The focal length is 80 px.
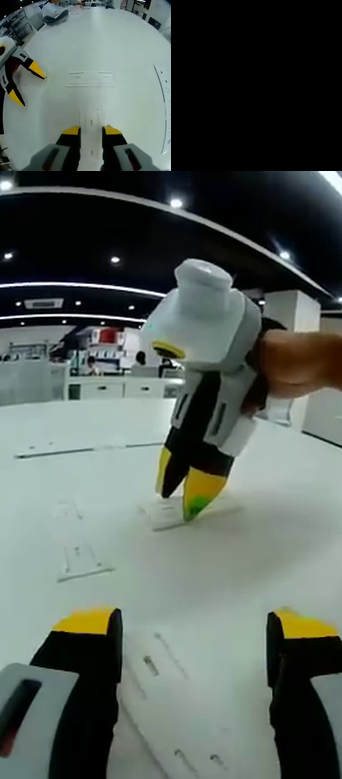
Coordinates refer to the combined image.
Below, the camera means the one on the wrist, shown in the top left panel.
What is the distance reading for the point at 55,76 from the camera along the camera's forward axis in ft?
0.532

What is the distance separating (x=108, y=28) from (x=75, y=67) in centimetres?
25.1

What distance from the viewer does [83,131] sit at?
0.115m

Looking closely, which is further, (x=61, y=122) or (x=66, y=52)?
(x=66, y=52)

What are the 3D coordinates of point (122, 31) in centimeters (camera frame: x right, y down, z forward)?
(15.7, -24.5, 23.7)

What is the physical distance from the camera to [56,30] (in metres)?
0.270

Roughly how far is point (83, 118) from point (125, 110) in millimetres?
82

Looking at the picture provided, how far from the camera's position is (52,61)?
183mm

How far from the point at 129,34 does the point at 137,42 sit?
5.5 centimetres

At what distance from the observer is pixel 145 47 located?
0.194 meters

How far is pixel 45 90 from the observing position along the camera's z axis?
0.496 ft

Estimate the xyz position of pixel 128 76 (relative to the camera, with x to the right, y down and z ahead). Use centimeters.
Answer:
(9.6, -2.2, 15.0)

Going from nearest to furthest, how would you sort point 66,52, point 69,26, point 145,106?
point 145,106 → point 66,52 → point 69,26

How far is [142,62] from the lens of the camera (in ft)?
0.538

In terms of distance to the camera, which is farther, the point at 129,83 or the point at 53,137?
the point at 129,83

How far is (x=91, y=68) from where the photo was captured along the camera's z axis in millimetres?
163

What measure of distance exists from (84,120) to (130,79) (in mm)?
128
